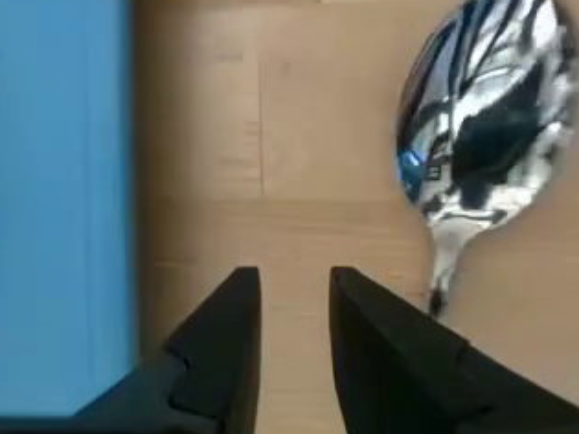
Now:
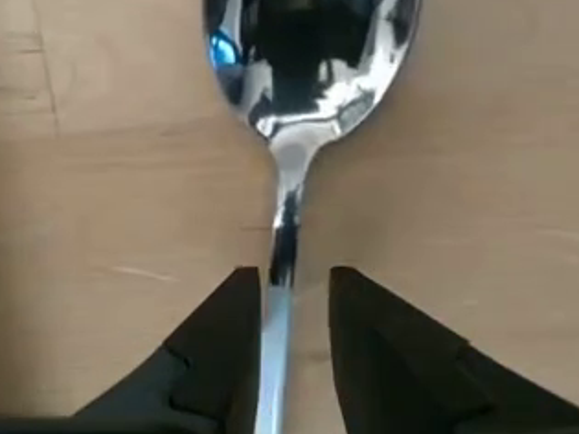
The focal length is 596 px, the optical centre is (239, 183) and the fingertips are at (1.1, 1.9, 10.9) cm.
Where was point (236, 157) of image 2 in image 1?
[404, 235]
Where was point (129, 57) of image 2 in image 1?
[327, 147]
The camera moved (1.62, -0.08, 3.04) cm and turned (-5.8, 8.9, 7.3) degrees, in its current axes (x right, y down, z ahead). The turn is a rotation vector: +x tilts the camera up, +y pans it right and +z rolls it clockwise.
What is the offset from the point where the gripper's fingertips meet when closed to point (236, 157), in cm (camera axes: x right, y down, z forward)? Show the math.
Match in image 1: (404, 235)
Lens distortion: small
With the camera's turn undone = (404, 235) rotated by (5.8, -8.9, -7.3) degrees = (309, 159)
Disparity in x = 309 - 236 = 73 px
Pixels from centre = 309 - 239 = 70 px
Depth = (focal length * move right - pixels from centre * move ahead) / disparity = (596 * 1.62 - 70 * 3.04) / 73 = (965.52 - 212.8) / 73 = 752.72 / 73 = 10.3 cm
Right of the camera = (x - centre x) * depth / focal length = (236 - 239) * 10.3 / 596 = -0.1 cm
Down from the camera = (y - centre y) * depth / focal length = (157 - 183) * 10.3 / 596 = -0.4 cm
Offset = (right, down, depth) - fingertips = (-0.1, -0.4, 10.3) - (1.1, 1.9, 10.9) = (-1.2, -2.3, -0.6) cm
Would the fingertips close on that exact spot? no
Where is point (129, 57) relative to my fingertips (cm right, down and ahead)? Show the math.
Match in image 1: (327, 147)
Lens distortion: small
With the camera's turn undone = (327, 147) rotated by (5.8, -8.9, -7.3) degrees = (225, 82)
Disparity in x = 225 - 129 = 96 px
Pixels from centre = 225 - 239 = -14 px
Depth = (focal length * move right - pixels from centre * move ahead) / disparity = (596 * 1.62 - (-14) * 3.04) / 96 = (965.52 - (-42.56)) / 96 = 1008.08 / 96 = 10.5 cm
Right of the camera = (x - centre x) * depth / focal length = (129 - 239) * 10.5 / 596 = -1.9 cm
Down from the camera = (y - centre y) * depth / focal length = (57 - 183) * 10.5 / 596 = -2.2 cm
Offset = (right, down, depth) - fingertips = (-1.9, -2.2, 10.5) - (1.1, 1.9, 10.9) = (-3.0, -4.1, -0.4) cm
Would the fingertips close on that exact spot? no
